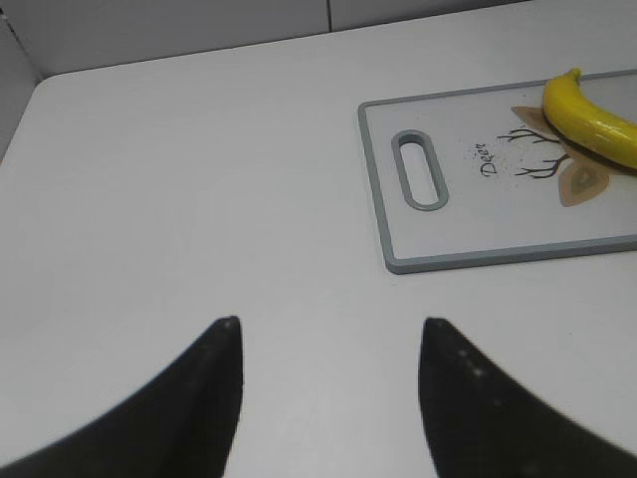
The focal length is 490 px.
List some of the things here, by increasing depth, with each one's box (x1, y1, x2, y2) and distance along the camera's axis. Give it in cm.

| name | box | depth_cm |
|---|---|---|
| white cutting board | [358, 71, 637, 273] | 43.5 |
| yellow banana | [542, 69, 637, 169] | 45.0 |

